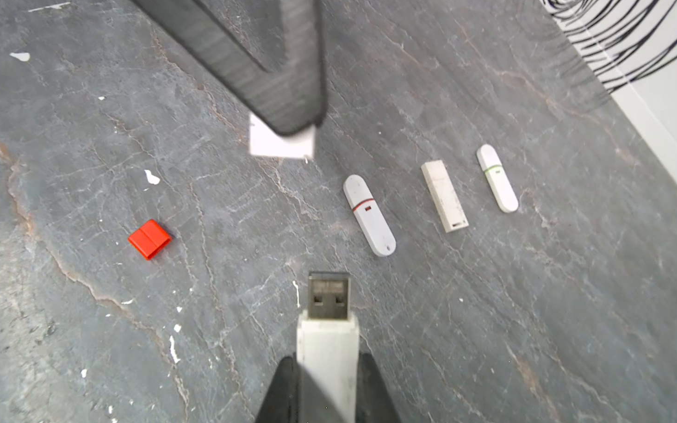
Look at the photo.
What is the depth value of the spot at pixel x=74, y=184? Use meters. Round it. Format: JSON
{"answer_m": 0.18}
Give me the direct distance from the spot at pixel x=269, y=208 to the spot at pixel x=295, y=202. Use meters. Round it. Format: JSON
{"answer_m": 0.02}
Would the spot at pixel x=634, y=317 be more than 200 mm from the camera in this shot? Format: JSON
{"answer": true}
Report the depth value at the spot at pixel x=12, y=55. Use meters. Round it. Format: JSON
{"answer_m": 0.19}
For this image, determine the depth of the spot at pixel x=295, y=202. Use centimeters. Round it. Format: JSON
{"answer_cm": 22}
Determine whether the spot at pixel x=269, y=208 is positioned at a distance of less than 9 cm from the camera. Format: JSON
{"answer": false}
